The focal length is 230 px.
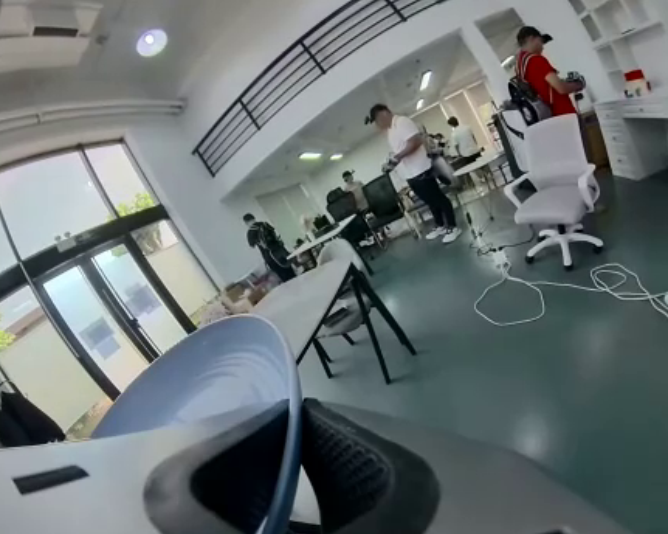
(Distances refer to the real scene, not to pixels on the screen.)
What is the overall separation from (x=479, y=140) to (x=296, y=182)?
6253 millimetres

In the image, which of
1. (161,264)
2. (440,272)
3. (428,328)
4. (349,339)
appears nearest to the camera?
(428,328)

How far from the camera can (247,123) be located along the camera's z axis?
153.83 inches

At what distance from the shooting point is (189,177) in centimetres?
407.9

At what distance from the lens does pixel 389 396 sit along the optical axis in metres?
1.146

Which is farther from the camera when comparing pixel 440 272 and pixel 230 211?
pixel 230 211

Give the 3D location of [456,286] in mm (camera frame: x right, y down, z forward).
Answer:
(945, 137, 1731)

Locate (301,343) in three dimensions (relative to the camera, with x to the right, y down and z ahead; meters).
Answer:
(-0.087, 0.212, 0.618)

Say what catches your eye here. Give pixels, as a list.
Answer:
- plate [211, 377]

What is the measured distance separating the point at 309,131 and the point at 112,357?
15.921ft

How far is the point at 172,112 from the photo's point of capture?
3949mm

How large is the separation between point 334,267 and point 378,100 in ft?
15.698

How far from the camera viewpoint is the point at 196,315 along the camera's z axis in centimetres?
353.6

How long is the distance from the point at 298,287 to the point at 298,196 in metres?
6.821

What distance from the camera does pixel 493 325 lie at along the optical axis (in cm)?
120.6

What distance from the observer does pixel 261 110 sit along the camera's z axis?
375.6cm

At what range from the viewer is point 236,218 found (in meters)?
4.804

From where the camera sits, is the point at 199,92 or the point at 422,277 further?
the point at 199,92
